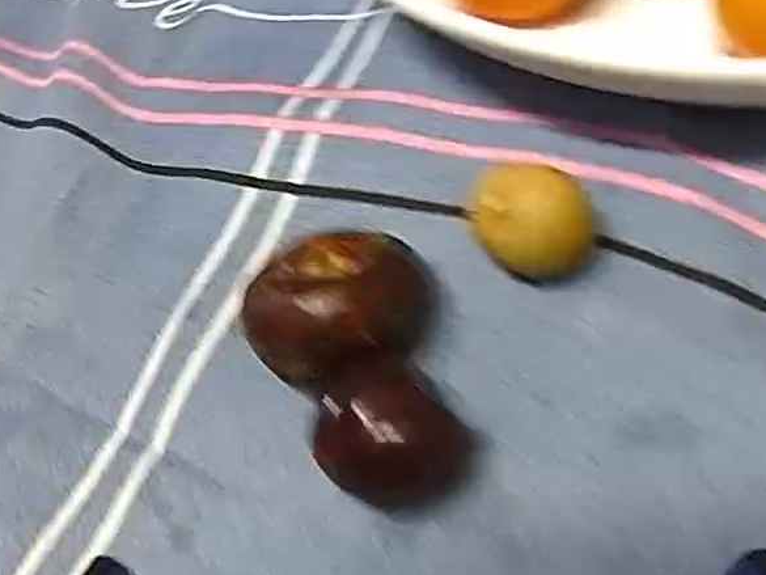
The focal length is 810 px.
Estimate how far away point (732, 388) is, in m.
0.161
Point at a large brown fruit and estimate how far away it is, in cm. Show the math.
Location: (335, 303)
Edge pixels: (245, 336), (425, 268)
Span in pixels = √((425 - 245)² + (336 - 268)²) = 192 px
True span ≈ 4.3 cm
Depth = focal length · true span / span in pixels = 810 · 4.3 / 192 = 18.1 cm
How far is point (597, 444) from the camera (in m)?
0.164
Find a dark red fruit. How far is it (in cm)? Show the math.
Location: (390, 436)
Edge pixels: (337, 382), (438, 498)
Span in pixels = √((438 - 337)² + (498 - 382)²) = 154 px
True span ≈ 3.1 cm
Depth = focal length · true span / span in pixels = 810 · 3.1 / 154 = 16.3 cm
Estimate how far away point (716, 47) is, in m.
0.200
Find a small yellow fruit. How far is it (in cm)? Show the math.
Location: (532, 220)
Edge pixels: (469, 223), (597, 223)
Span in pixels = 597 - 469 = 128 px
True span ≈ 2.8 cm
Depth = focal length · true span / span in pixels = 810 · 2.8 / 128 = 17.7 cm
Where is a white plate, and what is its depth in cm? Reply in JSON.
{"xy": [709, 67], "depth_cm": 15.9}
